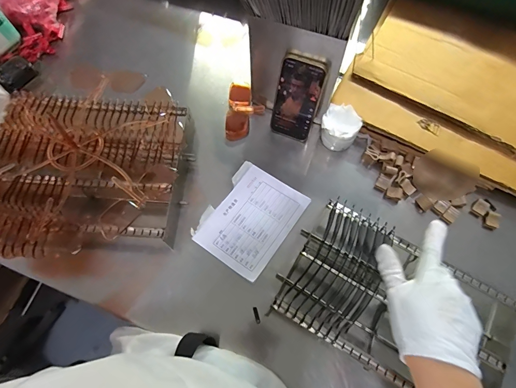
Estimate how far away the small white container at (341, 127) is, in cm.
60.5
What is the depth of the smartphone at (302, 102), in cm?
57.1
